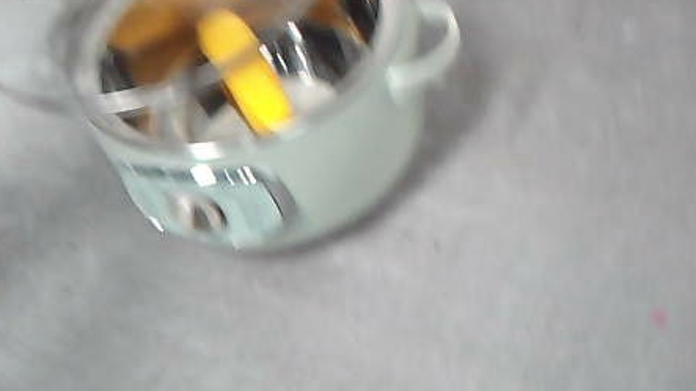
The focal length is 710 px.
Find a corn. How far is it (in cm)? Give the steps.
Position in the image: (244, 74)
Endpoints: (223, 82), (269, 55)
Apparent span = √((269 − 223)² + (82 − 55)²) = 53 px
Real span ≈ 4.0 cm
Distance = focal length × real span ÷ apparent span = 710 × 4.0 ÷ 53 = 53.6 cm
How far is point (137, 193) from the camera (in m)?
0.486
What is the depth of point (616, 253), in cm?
49.4
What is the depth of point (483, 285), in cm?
50.1
